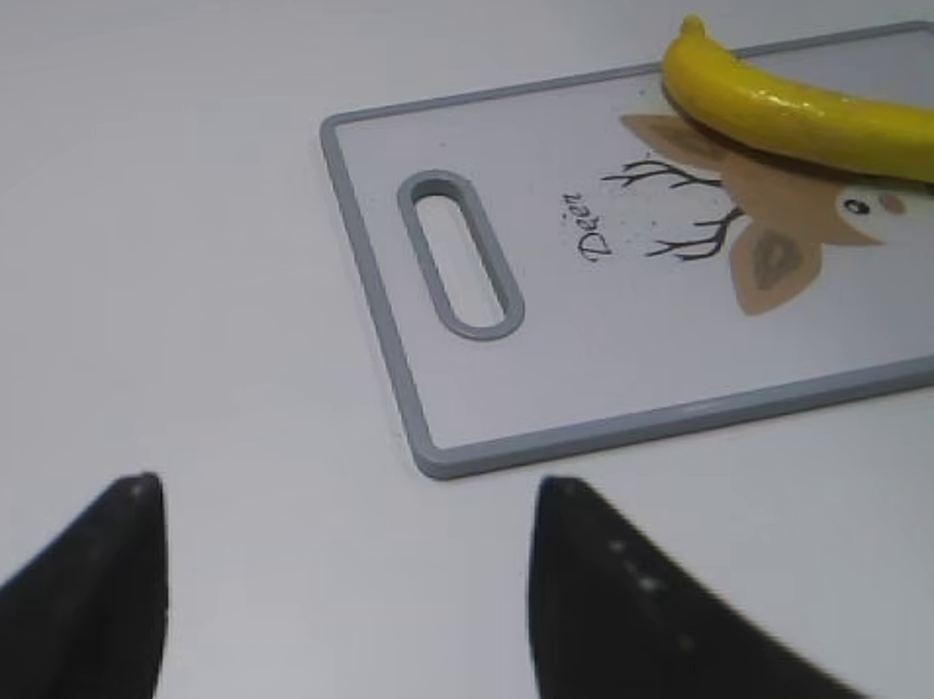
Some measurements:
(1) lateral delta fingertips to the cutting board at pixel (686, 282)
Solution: Right 15.9 cm
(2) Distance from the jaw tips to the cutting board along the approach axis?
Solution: 31.2 cm
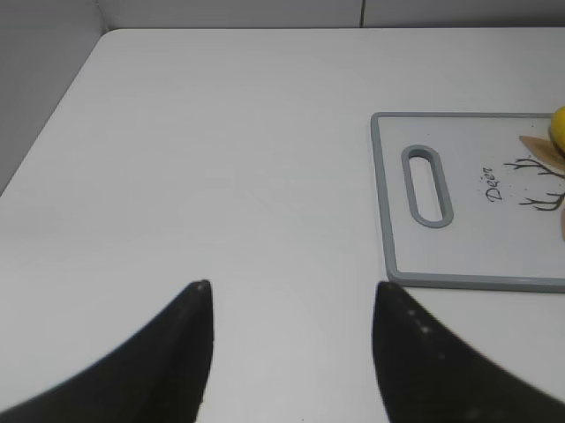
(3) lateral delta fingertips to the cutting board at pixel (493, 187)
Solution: Right 20.4 cm
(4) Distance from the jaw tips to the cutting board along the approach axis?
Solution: 31.2 cm
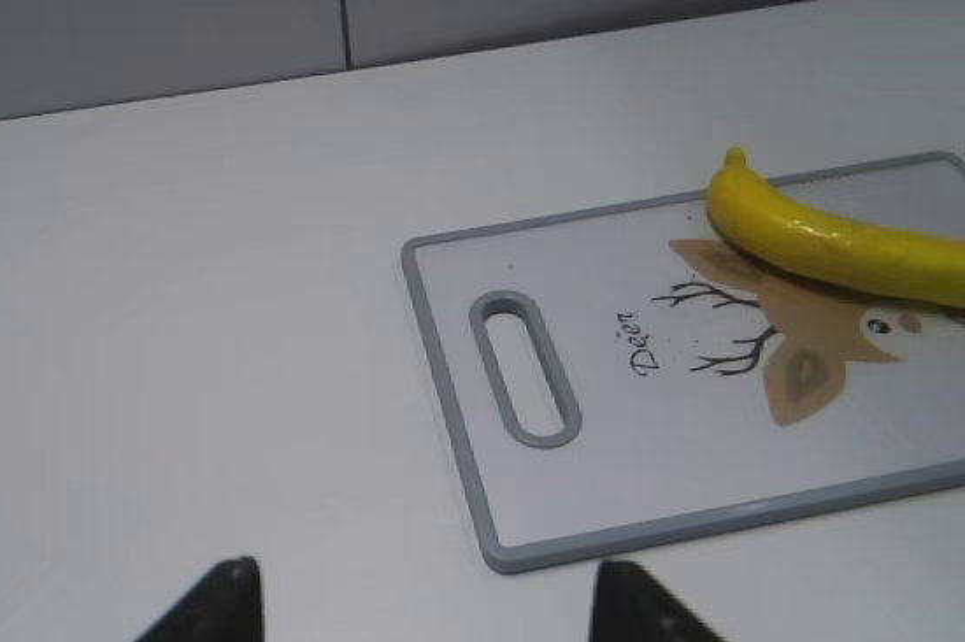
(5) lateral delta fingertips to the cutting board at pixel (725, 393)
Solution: Right 15.9 cm
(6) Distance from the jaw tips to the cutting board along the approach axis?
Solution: 31.6 cm
